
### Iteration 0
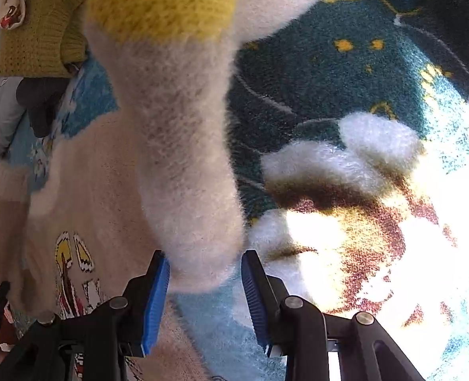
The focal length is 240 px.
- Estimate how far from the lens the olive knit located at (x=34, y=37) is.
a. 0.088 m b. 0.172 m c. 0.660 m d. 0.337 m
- b. 0.172 m
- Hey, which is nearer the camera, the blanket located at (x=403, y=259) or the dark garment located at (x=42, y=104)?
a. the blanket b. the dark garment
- a. the blanket
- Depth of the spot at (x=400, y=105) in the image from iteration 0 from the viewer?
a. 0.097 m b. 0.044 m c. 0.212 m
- a. 0.097 m

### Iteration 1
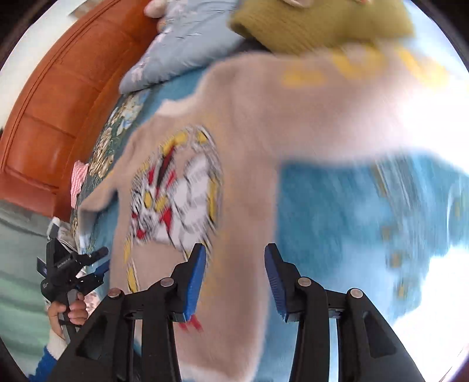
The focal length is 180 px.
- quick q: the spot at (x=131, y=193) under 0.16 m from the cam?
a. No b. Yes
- a. No
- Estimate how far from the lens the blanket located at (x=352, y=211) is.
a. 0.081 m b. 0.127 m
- b. 0.127 m
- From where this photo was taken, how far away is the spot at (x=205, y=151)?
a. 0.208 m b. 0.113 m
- a. 0.208 m

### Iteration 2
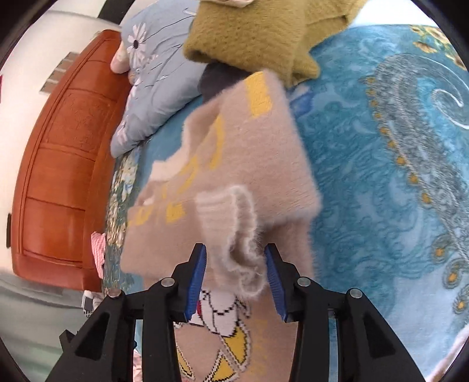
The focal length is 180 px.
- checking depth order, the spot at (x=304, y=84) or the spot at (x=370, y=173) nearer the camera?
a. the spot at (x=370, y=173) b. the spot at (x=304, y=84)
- a. the spot at (x=370, y=173)
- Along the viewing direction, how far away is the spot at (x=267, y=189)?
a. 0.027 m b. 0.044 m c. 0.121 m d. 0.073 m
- c. 0.121 m
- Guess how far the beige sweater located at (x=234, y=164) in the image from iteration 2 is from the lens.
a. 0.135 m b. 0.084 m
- a. 0.135 m
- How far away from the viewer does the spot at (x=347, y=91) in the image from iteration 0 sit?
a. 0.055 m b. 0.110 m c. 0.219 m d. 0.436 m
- b. 0.110 m
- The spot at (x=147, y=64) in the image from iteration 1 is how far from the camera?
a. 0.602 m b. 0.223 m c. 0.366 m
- c. 0.366 m
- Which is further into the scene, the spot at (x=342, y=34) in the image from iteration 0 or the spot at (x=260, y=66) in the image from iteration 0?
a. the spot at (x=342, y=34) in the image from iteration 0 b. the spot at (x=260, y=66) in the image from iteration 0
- b. the spot at (x=260, y=66) in the image from iteration 0
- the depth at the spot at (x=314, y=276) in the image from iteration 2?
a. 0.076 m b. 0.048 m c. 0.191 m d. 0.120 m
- d. 0.120 m
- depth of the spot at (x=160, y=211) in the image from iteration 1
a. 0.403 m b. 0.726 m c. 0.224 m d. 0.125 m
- c. 0.224 m
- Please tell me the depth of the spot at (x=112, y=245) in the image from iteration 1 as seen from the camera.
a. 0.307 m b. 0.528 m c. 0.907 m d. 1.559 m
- a. 0.307 m
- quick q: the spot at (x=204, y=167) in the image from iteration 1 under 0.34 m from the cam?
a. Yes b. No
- a. Yes
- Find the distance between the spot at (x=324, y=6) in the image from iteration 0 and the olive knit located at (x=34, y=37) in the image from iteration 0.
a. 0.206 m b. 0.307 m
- b. 0.307 m
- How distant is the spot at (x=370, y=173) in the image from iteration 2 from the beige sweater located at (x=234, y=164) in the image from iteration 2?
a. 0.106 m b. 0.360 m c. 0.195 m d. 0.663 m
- a. 0.106 m
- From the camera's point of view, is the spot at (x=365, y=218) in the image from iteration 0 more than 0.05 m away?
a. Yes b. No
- a. Yes
